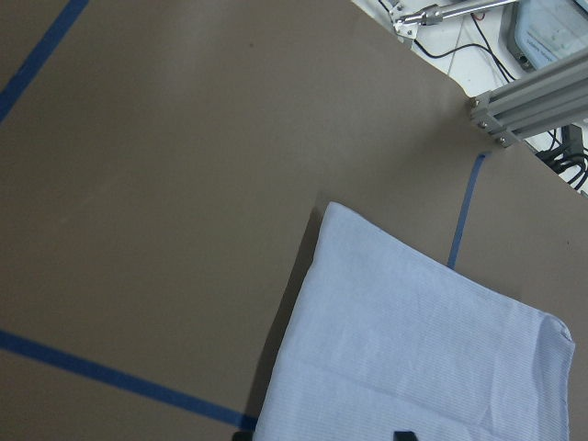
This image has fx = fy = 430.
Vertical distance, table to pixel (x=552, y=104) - 8.4 cm
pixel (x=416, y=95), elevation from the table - 0.0 cm
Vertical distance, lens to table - 31.0 cm
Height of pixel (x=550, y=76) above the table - 9.6 cm
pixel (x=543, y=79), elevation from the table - 8.9 cm
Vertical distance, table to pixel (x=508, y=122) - 3.3 cm
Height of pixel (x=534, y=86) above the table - 8.0 cm
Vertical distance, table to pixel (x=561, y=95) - 9.8 cm
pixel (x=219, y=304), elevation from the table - 0.0 cm
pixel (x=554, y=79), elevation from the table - 10.1 cm
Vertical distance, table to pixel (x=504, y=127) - 2.5 cm
